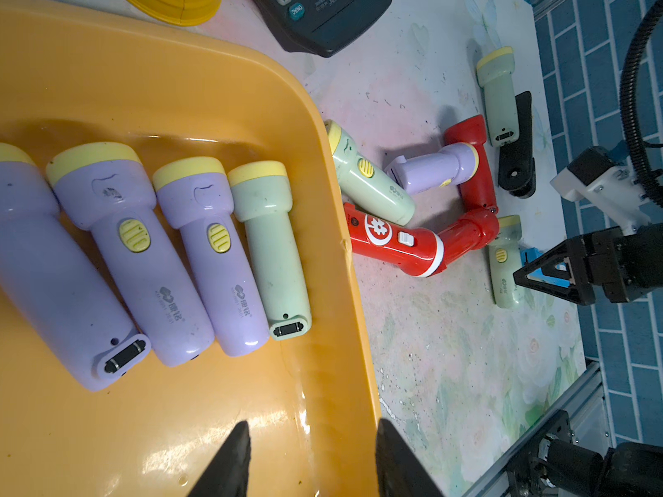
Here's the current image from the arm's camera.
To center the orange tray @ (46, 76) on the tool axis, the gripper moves 5.4 inches to the left and 4.1 inches up.
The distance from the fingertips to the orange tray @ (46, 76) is 8.0 inches.
